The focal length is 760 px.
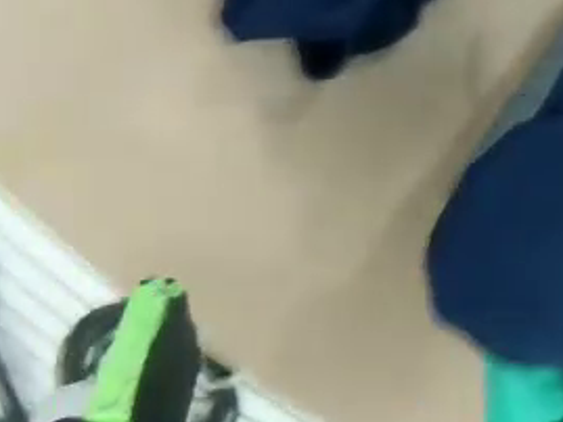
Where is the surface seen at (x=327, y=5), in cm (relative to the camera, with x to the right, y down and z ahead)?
(2.6, -12.3, 44.6)

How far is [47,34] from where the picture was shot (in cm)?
54.1

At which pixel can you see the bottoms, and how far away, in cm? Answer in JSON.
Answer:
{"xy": [541, 408], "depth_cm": 37.3}

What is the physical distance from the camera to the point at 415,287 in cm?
55.1

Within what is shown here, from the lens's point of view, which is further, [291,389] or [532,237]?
[291,389]

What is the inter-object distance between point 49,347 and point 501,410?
0.509 metres

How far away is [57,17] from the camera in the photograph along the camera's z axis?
21.18 inches

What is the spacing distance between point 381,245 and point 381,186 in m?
0.043

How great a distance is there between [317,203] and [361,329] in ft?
0.328

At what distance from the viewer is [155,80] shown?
54.0 cm

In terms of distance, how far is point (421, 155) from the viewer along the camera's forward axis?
53.1 centimetres

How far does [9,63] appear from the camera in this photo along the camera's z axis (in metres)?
0.548

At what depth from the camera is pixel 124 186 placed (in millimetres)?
557

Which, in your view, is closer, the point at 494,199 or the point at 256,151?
the point at 494,199

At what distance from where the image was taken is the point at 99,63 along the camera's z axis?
54.1 centimetres

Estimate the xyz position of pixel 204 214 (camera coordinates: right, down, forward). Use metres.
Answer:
(-0.057, 0.003, 0.556)

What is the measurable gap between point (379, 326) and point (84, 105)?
27.1 centimetres
